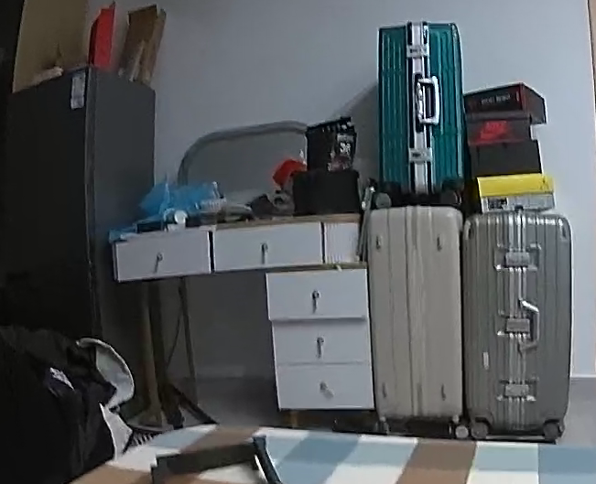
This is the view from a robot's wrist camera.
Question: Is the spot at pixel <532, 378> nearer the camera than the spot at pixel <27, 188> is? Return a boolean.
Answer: true

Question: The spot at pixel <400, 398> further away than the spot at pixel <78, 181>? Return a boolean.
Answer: false

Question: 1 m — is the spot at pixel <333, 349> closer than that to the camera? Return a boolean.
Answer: false

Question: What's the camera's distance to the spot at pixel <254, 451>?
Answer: roughly 0.56 m

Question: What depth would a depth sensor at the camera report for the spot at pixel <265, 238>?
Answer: roughly 2.25 m

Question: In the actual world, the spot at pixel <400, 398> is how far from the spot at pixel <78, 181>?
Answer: roughly 1.77 m

